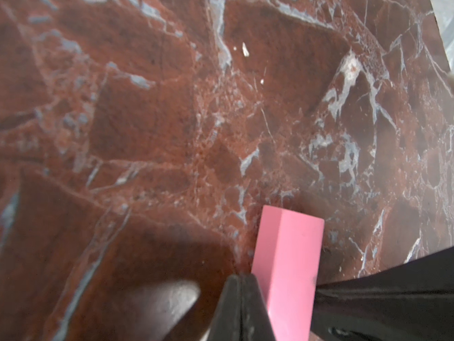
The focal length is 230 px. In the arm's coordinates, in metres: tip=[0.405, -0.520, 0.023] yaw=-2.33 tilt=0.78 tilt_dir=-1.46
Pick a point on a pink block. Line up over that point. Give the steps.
Pink block: at (289, 237)
Spot straight below the gripper: (234, 281)
Error right in the image ≈ 0.017 m
Error up in the image ≈ 0.018 m
Image right, in the arm's axes = (cos(yaw), sin(yaw)) = (cos(-2.33), sin(-2.33)) = (-0.688, -0.725)
Image up, in the arm's axes = (-sin(yaw), cos(yaw)) = (0.725, -0.688)
Move = error right × image right + error up × image up = 0.017 × (-0.688, -0.725) + 0.018 × (0.725, -0.688) = (0.001, -0.025) m
Goal = tip + move = (0.405, -0.520) + (0.001, -0.025) = (0.406, -0.545) m
Distance to move = √(0.001² + (-0.025)²) = 0.025 m
Lined up to begin with (within 0.02 m)? 0.025 ≥ 0.02, so no
